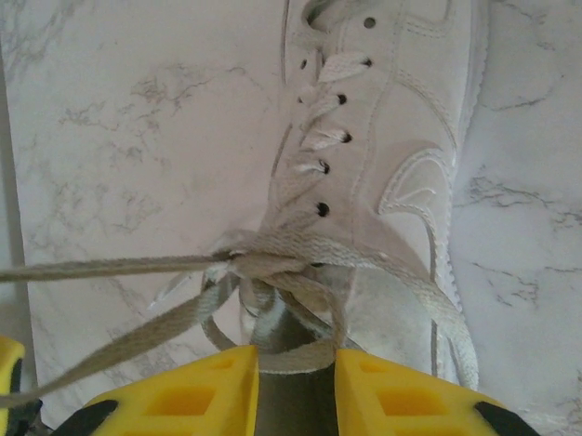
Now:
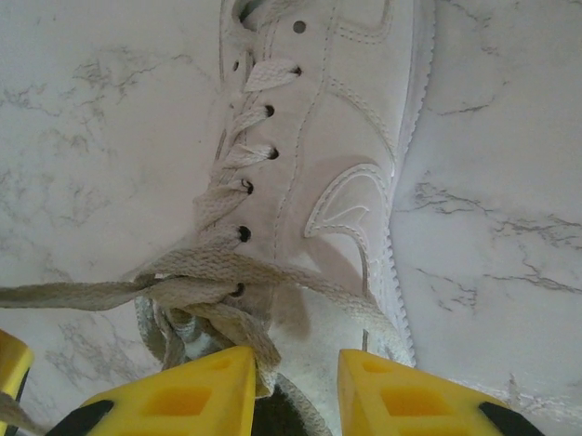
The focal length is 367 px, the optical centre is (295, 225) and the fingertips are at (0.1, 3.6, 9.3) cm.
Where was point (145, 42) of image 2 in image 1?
[200, 58]
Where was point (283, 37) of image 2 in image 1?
[354, 32]
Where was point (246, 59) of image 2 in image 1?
[316, 56]
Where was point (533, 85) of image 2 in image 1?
out of view
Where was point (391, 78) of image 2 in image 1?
[453, 70]
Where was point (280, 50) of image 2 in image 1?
[352, 44]
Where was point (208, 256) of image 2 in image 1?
[290, 235]
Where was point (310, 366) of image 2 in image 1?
[387, 338]
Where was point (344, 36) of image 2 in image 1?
[410, 31]
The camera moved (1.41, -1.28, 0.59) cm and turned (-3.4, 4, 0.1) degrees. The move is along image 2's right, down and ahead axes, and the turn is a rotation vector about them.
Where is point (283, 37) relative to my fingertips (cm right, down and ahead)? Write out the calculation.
Match in image 1: (354, 32)
Lens distortion: small
With the camera's turn undone = (354, 32) rotated by (3.4, -4, -0.1) degrees = (329, 5)
Parallax in x = 329 - 283 = 46 px
Pixels from centre = 329 - 295 = 34 px
Depth = (focal length * move right - pixels from centre * move ahead) / parallax = (367 * 1.41 - 34 * 0.59) / 46 = (517.47 - 20.06) / 46 = 497.41 / 46 = 10.8 cm
Right of the camera = (x - centre x) * depth / focal length = (283 - 295) * 10.8 / 367 = -0.4 cm
Down from the camera = (y - centre y) * depth / focal length = (37 - 225) * 10.8 / 367 = -5.5 cm
From the fingertips = (right, down, depth) - fingertips = (-0.4, -5.5, 10.8) - (0.1, 3.6, 9.3) = (-0.5, -9.1, 1.5) cm
If I closed now, would that point be between the fingertips? no
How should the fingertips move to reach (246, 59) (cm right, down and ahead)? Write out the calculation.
Match in image 1: (316, 56)
Lens distortion: small
With the camera's turn undone = (316, 56) rotated by (3.4, -4, -0.1) degrees = (290, 29)
Parallax in x = 290 - 246 = 44 px
Pixels from centre = 290 - 295 = -5 px
Depth = (focal length * move right - pixels from centre * move ahead) / parallax = (367 * 1.41 - (-5) * 0.59) / 44 = (517.47 - (-2.95)) / 44 = 520.42 / 44 = 11.8 cm
Right of the camera = (x - centre x) * depth / focal length = (246 - 295) * 11.8 / 367 = -1.6 cm
Down from the camera = (y - centre y) * depth / focal length = (59 - 225) * 11.8 / 367 = -5.3 cm
From the fingertips = (right, down, depth) - fingertips = (-1.6, -5.3, 11.8) - (0.1, 3.6, 9.3) = (-1.7, -8.9, 2.5) cm
If I closed now, would that point be between the fingertips? no
